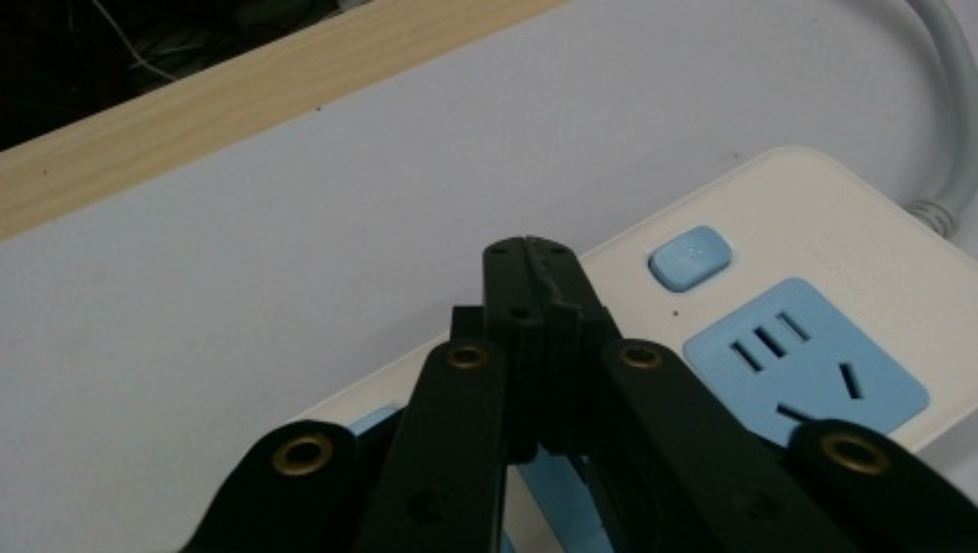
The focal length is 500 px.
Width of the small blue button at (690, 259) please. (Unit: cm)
1.2
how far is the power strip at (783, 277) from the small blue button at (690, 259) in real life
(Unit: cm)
2.0
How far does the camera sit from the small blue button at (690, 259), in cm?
11.7
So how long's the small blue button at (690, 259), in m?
0.019
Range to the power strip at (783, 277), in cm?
11.3
